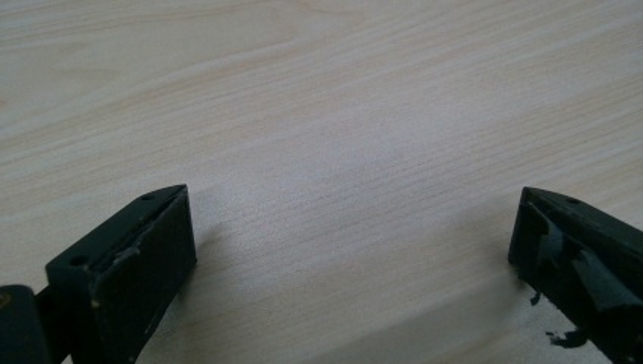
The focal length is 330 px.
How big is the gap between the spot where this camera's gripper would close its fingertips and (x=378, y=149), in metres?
0.022

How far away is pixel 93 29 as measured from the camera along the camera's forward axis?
0.142 metres

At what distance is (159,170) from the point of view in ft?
0.369

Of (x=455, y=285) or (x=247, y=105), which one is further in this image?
(x=247, y=105)

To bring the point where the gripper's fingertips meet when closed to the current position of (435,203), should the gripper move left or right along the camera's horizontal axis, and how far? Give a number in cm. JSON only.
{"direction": "right", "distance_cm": 2.8}

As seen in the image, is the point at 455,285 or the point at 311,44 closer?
the point at 455,285

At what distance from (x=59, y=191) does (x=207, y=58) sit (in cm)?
7.2

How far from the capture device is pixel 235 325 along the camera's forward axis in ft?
0.301

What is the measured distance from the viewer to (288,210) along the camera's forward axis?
4.18 inches

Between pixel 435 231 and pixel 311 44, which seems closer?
pixel 435 231

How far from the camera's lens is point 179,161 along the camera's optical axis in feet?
0.374

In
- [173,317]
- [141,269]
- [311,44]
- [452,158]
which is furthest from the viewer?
[311,44]

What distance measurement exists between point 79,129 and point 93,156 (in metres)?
0.014

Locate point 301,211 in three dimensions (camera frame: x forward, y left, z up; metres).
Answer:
(0.106, 0.007, -0.009)

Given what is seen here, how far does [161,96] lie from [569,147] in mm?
150

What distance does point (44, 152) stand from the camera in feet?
0.380

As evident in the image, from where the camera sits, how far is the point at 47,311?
55 millimetres

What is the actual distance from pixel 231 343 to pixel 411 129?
90 mm

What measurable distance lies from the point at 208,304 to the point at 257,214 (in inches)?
1.17

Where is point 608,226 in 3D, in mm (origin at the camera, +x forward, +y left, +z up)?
(65, -57, -9)

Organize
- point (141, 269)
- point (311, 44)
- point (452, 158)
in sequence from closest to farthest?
point (141, 269), point (452, 158), point (311, 44)

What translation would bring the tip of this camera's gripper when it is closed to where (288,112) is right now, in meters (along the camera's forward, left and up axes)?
(0.009, 0.022, 0.033)

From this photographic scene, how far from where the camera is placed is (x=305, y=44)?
0.138 meters

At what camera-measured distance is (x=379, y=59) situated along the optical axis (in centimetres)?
13.4

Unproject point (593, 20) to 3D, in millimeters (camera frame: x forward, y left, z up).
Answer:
(142, -118, 70)

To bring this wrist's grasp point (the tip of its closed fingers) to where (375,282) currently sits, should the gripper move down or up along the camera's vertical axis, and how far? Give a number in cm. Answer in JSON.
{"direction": "down", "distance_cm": 2.2}

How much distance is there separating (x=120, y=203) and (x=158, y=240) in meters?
0.048
